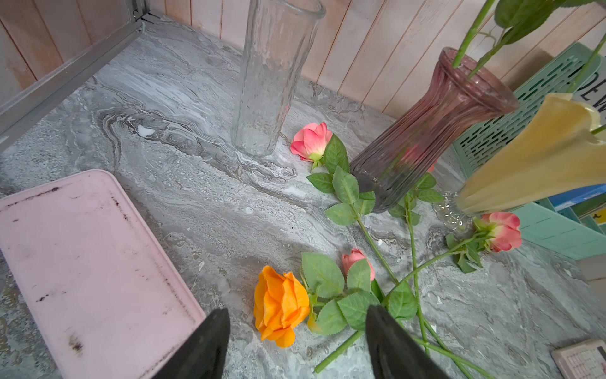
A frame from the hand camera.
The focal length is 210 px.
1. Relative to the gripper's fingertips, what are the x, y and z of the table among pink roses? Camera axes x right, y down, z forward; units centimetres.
(-11.2, -2.5, 17.2)
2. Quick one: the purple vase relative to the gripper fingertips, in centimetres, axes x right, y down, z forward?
(15.6, -12.2, 16.1)
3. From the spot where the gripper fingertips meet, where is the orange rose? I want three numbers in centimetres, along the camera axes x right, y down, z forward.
(-1.5, 4.6, 10.0)
